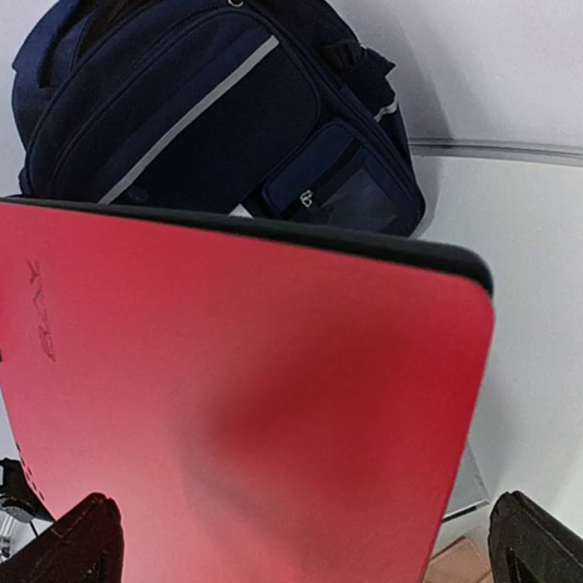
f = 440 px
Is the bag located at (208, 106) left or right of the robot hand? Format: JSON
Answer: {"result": "left"}
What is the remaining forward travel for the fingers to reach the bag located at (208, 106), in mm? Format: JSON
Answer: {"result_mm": 285}
